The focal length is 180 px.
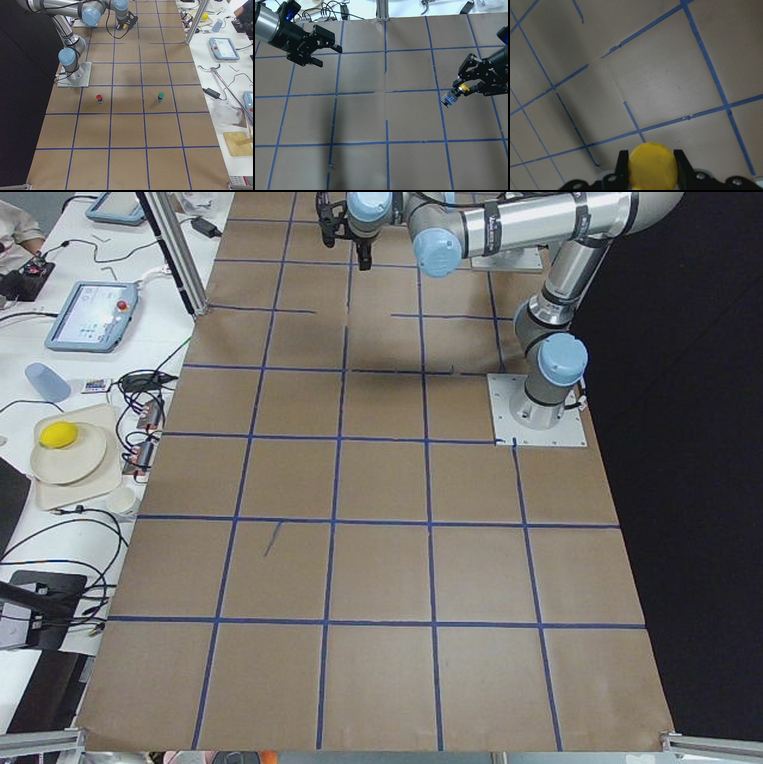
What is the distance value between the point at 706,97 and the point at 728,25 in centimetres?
15.7

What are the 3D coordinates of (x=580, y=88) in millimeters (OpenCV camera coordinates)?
(-178, -22, 582)

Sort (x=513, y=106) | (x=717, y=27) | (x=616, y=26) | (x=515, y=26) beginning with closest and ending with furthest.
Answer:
(x=717, y=27), (x=616, y=26), (x=515, y=26), (x=513, y=106)

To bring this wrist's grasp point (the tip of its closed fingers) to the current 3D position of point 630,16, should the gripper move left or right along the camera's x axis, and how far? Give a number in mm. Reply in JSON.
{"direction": "left", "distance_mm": 27}

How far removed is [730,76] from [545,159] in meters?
0.812

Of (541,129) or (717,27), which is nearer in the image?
(717,27)

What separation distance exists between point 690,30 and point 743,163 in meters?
0.338

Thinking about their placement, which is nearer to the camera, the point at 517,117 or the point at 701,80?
the point at 701,80

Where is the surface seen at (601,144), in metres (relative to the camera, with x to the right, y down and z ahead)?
(-0.122, 0.168, 0.629)

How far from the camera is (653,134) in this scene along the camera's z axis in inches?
20.66

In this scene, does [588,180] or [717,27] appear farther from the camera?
[588,180]

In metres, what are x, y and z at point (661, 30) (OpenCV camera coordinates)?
(0.054, -0.146, 0.419)

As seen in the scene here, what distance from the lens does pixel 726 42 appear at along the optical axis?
0.372 m

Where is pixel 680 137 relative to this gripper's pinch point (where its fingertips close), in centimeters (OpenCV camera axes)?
(10.4, 5.7, 33.1)

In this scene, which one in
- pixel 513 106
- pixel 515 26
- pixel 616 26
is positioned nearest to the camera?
pixel 616 26

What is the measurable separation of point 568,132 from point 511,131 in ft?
1.259

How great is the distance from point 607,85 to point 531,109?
0.401 m

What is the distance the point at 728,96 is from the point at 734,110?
0.121 feet

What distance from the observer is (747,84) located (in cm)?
38.1

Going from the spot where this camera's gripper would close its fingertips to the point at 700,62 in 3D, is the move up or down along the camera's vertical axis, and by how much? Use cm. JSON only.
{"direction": "up", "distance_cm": 13.0}

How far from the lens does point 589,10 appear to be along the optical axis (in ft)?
1.566

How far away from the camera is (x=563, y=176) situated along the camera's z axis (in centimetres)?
79.7

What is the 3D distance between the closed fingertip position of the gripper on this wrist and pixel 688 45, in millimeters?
313

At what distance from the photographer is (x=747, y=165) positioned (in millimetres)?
438

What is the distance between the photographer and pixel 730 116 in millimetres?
417

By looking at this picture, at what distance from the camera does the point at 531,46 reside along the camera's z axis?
2.019ft

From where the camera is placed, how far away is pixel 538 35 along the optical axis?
1.918 ft
